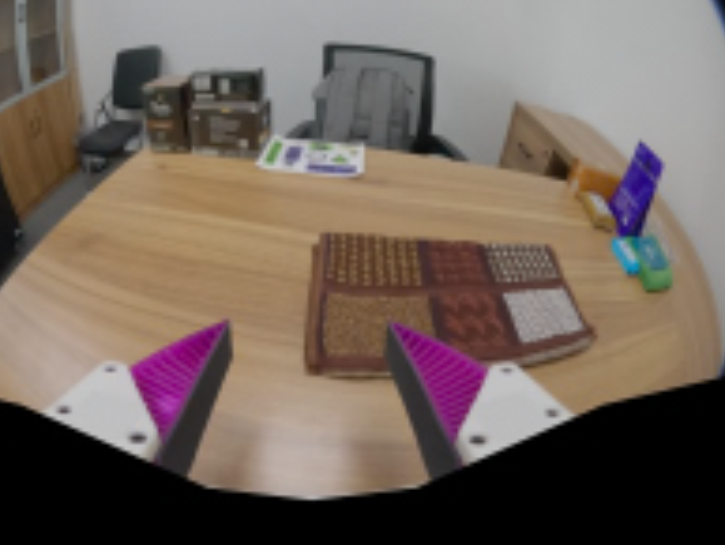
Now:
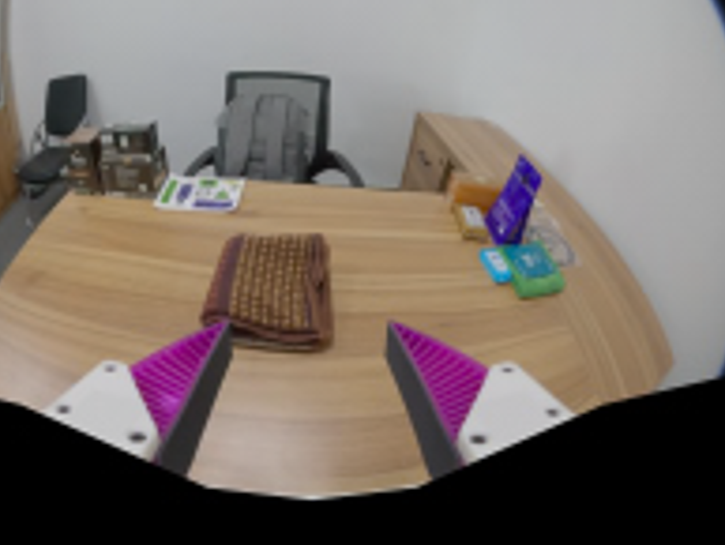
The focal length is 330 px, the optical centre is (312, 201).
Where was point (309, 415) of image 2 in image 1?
hidden
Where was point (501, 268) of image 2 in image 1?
[631, 259]
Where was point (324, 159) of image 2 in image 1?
[428, 143]
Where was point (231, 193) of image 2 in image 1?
[350, 159]
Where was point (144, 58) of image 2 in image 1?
[225, 31]
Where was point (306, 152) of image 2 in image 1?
[410, 131]
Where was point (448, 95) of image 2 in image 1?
[539, 90]
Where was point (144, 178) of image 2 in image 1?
[246, 132]
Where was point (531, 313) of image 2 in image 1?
[654, 307]
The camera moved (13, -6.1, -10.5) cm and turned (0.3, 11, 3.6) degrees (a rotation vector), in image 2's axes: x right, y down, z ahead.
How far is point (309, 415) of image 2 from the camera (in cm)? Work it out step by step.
Same point in image 1: hidden, so can't triangulate
Estimated depth: about 34.4 cm
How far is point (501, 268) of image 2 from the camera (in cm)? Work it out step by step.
Same point in image 1: (631, 259)
Lens distortion: too large to triangulate
Estimated depth: about 56.0 cm
